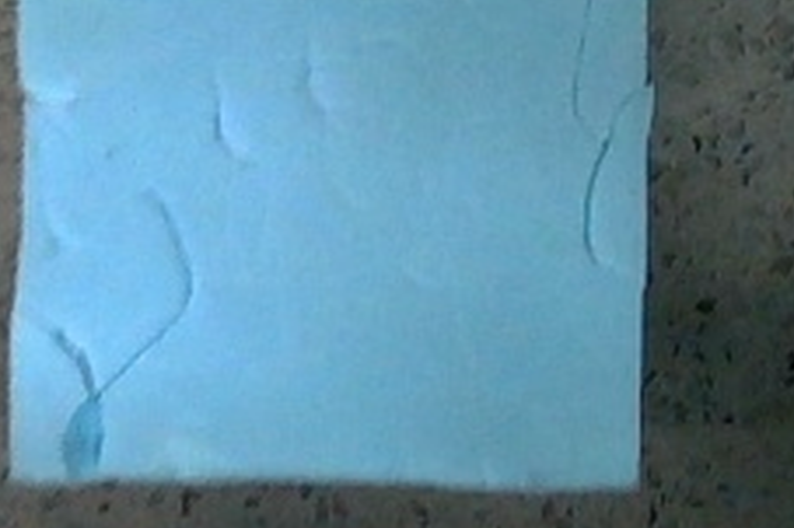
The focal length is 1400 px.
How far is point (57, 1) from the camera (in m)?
0.125
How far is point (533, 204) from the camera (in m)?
0.121
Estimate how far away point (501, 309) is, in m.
0.120
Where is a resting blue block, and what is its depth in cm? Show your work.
Pixel: (337, 99)
Edges: (25, 151), (640, 160)
Span in pixels = sqrt((640 - 25)**2 + (160 - 151)**2) = 615 px
True span ~ 5.4 cm
Distance from the camera = focal length * true span / span in pixels = 1400 * 5.4 / 615 = 12.3 cm
